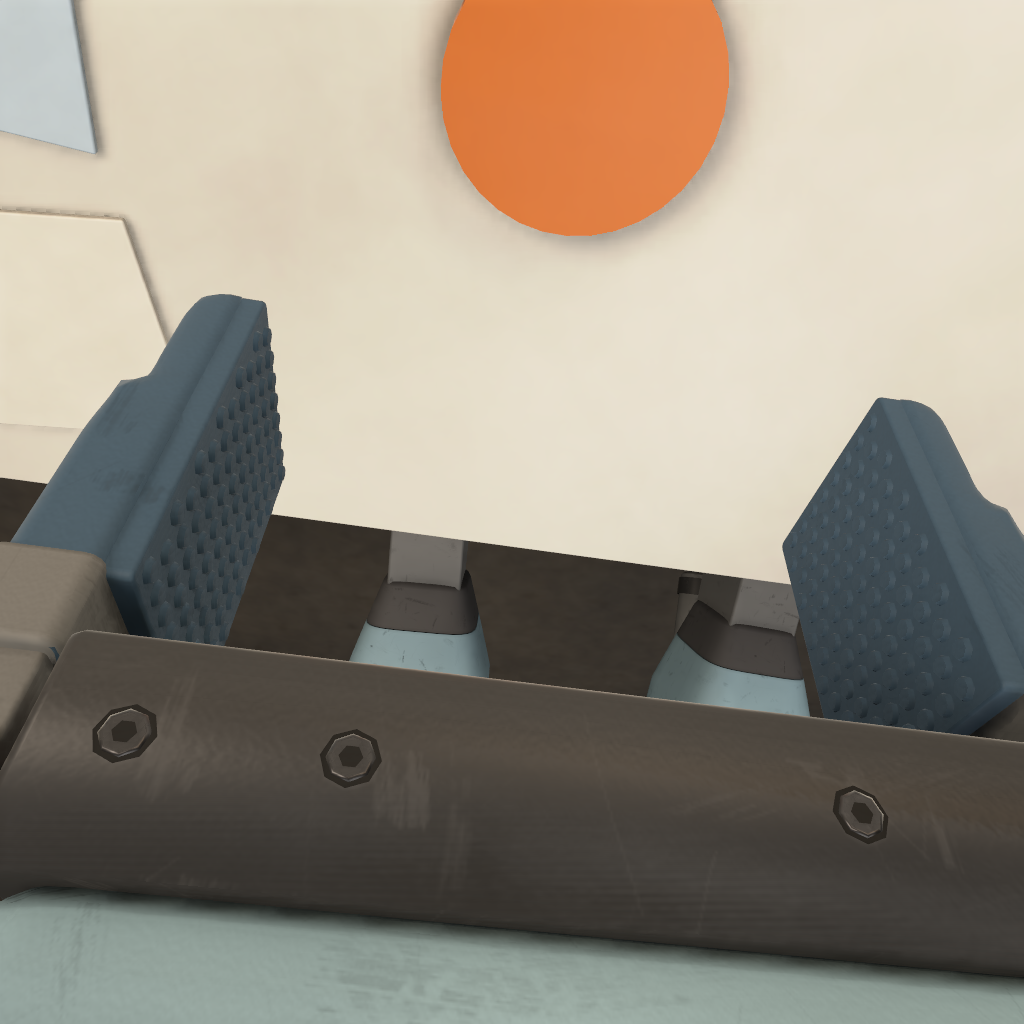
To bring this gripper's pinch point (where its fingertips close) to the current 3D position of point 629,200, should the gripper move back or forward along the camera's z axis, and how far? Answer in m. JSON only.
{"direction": "forward", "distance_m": 0.133}

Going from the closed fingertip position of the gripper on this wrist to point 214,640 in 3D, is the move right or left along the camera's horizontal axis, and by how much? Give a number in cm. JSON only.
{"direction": "left", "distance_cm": 5.1}

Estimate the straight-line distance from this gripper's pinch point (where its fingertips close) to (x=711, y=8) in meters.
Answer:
0.168

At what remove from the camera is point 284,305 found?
313 millimetres

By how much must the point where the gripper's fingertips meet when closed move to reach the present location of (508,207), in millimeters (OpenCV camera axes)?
(-9, -94, 137)

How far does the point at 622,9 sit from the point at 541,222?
69 mm

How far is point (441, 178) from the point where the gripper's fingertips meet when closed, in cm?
17.9

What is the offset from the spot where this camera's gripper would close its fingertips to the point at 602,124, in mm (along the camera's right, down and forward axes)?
(21, -112, 115)

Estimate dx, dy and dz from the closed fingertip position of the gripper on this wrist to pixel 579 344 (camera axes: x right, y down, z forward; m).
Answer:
(0.020, -0.058, 0.190)

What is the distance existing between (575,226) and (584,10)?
0.218 ft

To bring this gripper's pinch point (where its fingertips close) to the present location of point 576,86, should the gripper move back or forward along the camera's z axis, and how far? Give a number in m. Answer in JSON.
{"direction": "forward", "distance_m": 0.107}

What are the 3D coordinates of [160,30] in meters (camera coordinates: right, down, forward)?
(-0.111, -0.152, 0.240)

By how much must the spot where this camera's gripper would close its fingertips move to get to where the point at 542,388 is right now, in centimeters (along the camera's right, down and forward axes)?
(0.6, -4.2, 20.8)

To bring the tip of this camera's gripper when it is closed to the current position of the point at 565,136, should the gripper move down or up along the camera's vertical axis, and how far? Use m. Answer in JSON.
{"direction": "up", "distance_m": 0.110}

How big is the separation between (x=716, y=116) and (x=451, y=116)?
0.277ft

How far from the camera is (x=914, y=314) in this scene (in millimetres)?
302

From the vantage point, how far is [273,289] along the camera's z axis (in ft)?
1.010

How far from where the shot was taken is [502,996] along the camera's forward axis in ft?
0.169

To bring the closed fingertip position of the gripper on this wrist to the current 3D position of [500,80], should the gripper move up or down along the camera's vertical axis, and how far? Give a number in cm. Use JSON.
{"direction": "up", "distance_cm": 12.2}

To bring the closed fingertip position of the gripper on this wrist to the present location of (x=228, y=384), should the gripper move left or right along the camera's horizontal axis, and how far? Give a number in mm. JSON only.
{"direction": "left", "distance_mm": 45}
